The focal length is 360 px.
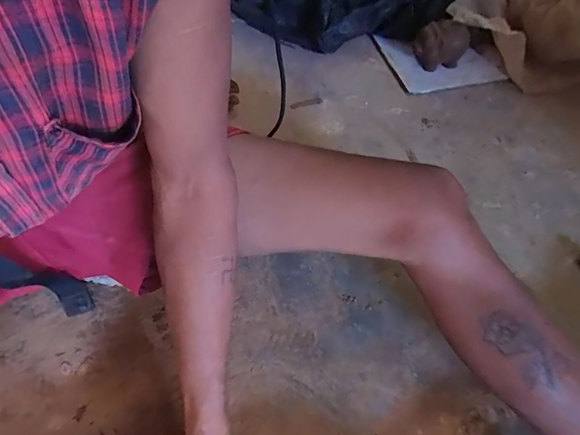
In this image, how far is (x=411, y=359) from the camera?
454mm

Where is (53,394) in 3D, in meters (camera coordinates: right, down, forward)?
(-0.266, 0.199, 0.410)

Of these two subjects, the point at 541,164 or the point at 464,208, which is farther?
the point at 541,164

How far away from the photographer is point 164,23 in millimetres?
214

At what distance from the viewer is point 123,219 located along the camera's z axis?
40.4cm

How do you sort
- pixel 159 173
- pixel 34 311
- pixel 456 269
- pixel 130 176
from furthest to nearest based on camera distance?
pixel 34 311 → pixel 130 176 → pixel 456 269 → pixel 159 173

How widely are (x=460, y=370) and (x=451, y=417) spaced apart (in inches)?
2.15

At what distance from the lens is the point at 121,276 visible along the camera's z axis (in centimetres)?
40.2

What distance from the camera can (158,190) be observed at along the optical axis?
1.107 ft

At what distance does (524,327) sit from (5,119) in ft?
1.486

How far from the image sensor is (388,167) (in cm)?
42.3

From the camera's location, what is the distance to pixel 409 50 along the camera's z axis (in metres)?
0.728

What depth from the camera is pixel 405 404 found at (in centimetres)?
43.0

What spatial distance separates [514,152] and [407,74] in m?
0.245

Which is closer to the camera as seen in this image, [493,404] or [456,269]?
[456,269]

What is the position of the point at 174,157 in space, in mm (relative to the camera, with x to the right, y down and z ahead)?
(-94, -48, 295)

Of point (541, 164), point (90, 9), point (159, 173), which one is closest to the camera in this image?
point (90, 9)

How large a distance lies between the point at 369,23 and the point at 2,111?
739 mm

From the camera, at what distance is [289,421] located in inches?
16.18

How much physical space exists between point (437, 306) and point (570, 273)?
0.901 feet

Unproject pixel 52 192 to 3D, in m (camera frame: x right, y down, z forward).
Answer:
(-0.187, -0.020, 0.288)

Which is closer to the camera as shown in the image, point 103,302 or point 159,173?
point 159,173

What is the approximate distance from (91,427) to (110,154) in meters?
0.304
